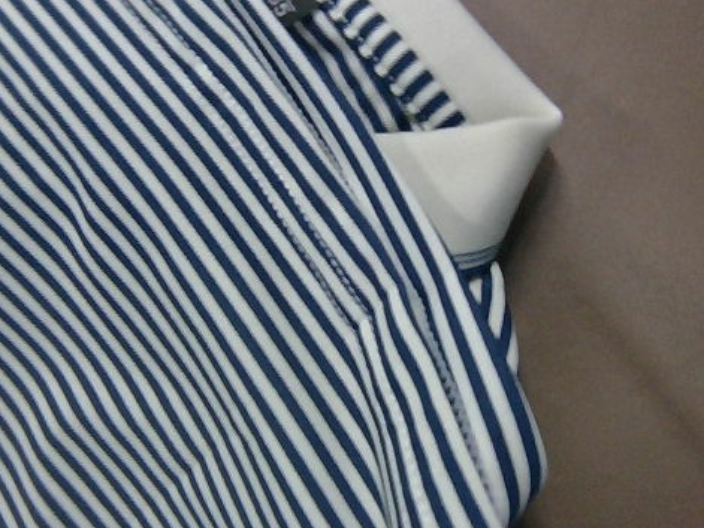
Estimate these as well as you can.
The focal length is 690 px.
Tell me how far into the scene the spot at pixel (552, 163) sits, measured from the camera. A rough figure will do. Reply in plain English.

Close to 19 cm.

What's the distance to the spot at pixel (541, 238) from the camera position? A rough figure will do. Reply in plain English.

19 cm, roughly.

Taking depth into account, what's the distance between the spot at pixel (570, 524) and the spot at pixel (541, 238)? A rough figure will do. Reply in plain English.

Approximately 8 cm.

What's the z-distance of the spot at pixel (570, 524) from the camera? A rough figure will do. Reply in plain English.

I'd estimate 19 cm.

